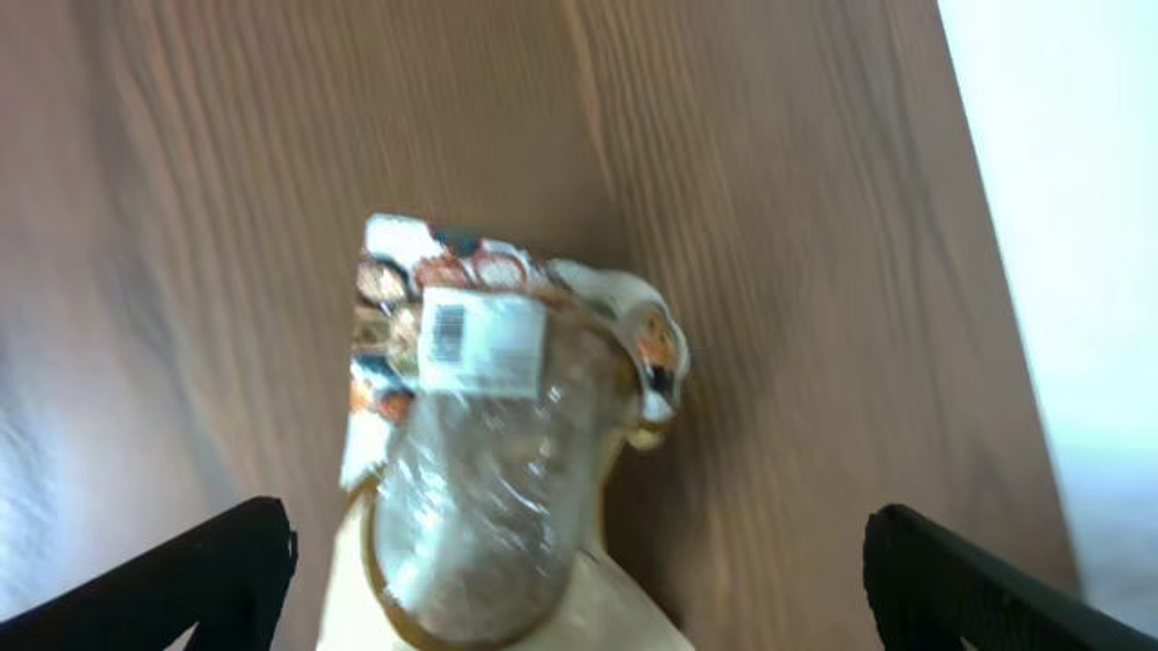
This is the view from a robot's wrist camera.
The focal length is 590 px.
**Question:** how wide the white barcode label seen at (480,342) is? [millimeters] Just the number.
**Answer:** 49

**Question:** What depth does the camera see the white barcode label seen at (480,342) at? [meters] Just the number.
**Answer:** 0.234

